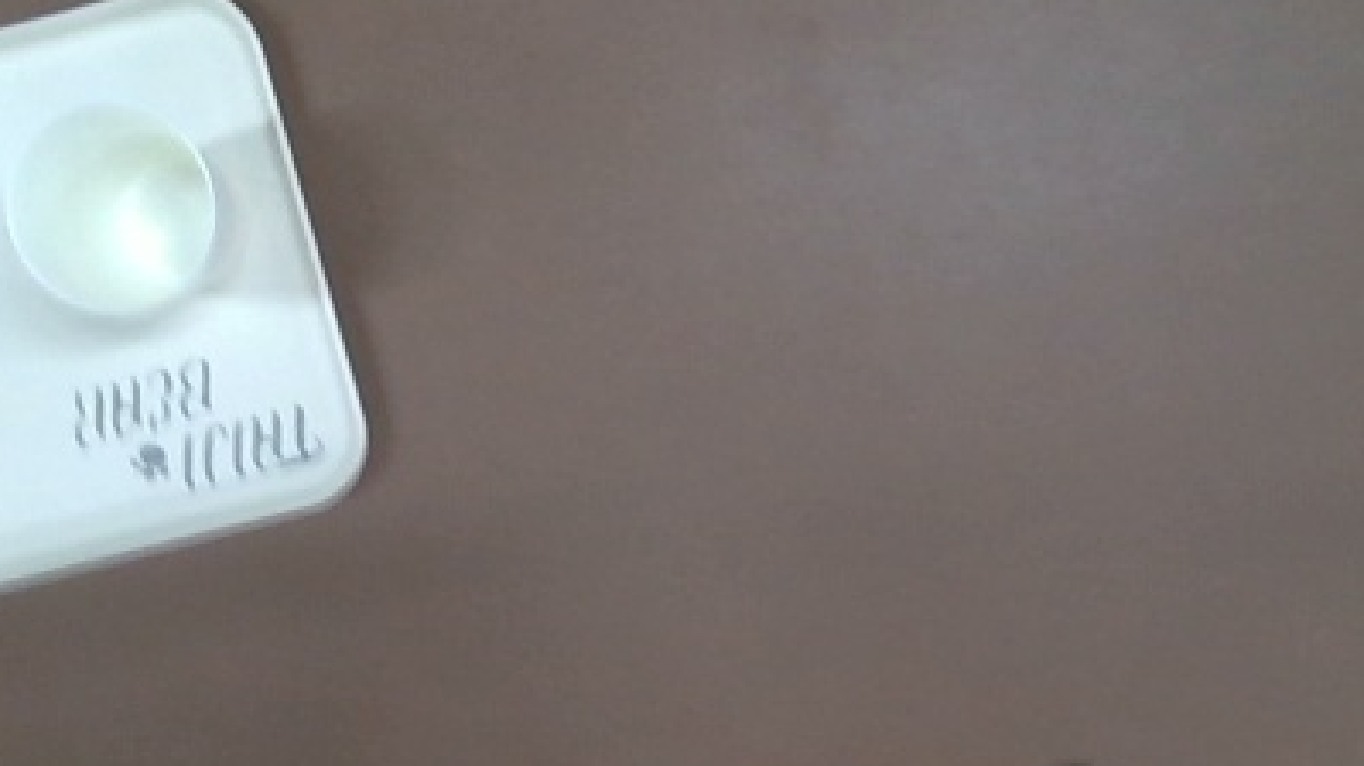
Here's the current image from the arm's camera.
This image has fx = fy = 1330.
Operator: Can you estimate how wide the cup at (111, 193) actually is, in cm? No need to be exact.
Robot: approx. 8 cm
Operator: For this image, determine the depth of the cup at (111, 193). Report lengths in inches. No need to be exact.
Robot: approx. 22 in
